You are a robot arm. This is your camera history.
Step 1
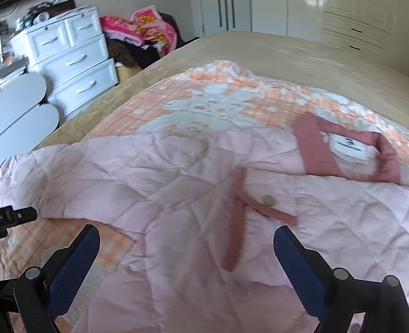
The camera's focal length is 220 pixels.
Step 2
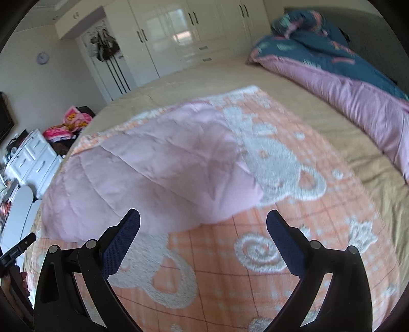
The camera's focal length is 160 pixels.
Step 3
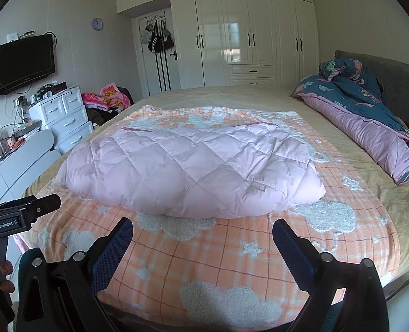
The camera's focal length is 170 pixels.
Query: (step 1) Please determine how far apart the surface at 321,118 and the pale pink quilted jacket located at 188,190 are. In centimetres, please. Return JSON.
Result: {"estimate_cm": 31.3}
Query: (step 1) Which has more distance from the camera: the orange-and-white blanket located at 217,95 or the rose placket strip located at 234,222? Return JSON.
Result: {"estimate": "orange-and-white blanket"}
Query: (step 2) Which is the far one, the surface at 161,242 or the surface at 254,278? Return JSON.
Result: {"estimate": "surface at 161,242"}
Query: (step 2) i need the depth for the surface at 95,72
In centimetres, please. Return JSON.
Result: {"estimate_cm": 216.3}
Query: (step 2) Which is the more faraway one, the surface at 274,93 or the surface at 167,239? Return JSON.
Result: {"estimate": "surface at 274,93"}
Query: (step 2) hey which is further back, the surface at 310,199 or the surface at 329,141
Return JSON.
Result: {"estimate": "surface at 329,141"}
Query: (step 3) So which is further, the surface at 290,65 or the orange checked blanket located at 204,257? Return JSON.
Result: {"estimate": "surface at 290,65"}
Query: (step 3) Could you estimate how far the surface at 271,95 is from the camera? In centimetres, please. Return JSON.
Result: {"estimate_cm": 126.6}
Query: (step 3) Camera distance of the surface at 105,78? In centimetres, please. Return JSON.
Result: {"estimate_cm": 207.9}
